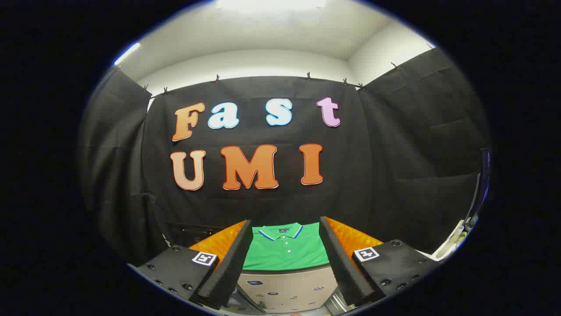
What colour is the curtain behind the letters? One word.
Black
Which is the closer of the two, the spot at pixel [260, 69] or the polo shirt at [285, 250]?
the polo shirt at [285, 250]
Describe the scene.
A fisheye view shows two gripper fingers with orange parts and black-and-white markers, reaching towards a green collared shirt laid out on a light surface. Behind it, dark curtains hang around the area, with large colourful letters spelling "Fast UMI". Above the curtains are pale walls and a lit ceiling.
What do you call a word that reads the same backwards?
A palindrome
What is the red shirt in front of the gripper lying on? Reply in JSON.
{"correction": "The shirt is green, not red.", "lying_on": "a light-coloured surface"}
